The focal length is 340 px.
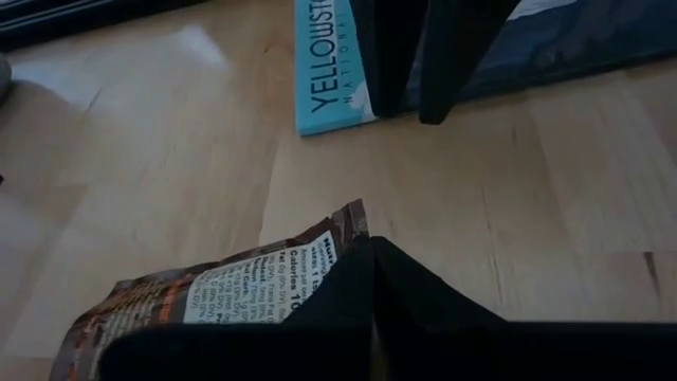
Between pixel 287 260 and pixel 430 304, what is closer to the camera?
pixel 430 304

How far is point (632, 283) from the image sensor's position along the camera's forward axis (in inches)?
4.41

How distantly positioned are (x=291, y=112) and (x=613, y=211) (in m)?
0.160

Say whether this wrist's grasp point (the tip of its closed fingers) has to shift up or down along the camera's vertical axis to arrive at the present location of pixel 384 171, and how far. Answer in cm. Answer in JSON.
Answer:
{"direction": "up", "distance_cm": 2.9}

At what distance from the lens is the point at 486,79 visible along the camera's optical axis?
168mm

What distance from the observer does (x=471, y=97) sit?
170 mm

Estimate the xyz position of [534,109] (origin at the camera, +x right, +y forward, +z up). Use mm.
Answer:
(90, 158, 39)

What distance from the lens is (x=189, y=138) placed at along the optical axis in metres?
0.215

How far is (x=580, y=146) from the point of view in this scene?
14.2 centimetres

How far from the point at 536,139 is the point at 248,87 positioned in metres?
0.173

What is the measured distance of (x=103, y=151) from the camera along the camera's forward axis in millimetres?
233

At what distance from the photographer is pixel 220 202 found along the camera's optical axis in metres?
0.180

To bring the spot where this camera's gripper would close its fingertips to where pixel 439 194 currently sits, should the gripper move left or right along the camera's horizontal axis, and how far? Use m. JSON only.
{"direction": "right", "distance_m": 0.032}

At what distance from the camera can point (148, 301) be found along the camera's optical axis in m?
0.143

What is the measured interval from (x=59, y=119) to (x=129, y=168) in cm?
12.0

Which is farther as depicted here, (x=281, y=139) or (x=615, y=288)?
(x=281, y=139)

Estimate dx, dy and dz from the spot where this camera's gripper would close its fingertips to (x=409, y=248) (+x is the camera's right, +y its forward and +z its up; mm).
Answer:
(18, 30, -3)

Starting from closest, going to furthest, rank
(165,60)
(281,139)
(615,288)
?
(615,288)
(281,139)
(165,60)

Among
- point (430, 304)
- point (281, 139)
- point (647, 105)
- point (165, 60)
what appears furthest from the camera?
point (165, 60)

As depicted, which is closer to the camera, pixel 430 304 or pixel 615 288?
pixel 430 304

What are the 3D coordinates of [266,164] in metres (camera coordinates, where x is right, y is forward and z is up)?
(-0.041, 0.185, 0.016)

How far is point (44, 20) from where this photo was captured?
35.1 centimetres

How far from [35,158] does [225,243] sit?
0.659 ft

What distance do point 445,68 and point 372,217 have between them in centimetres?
6.7

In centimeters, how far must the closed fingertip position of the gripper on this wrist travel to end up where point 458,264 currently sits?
4.1

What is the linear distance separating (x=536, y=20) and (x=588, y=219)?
114 millimetres

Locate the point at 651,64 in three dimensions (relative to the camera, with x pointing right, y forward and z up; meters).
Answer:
(0.140, 0.154, 0.059)
